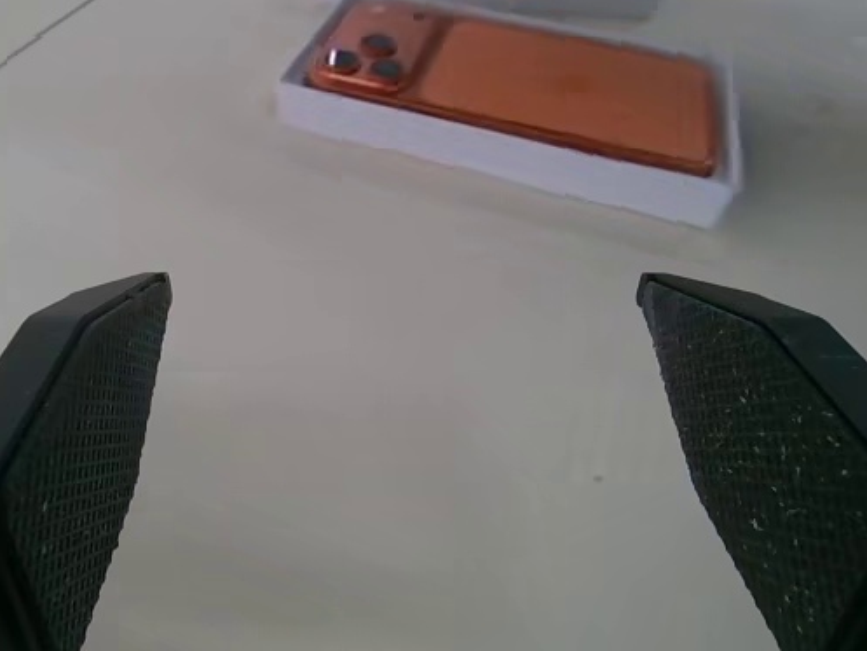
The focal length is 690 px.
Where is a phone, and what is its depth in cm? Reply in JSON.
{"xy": [569, 91], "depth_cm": 27.1}
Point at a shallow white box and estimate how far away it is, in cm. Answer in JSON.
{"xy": [658, 192], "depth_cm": 24.7}
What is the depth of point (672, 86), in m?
0.275
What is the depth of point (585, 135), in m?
0.251
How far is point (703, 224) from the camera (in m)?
0.249
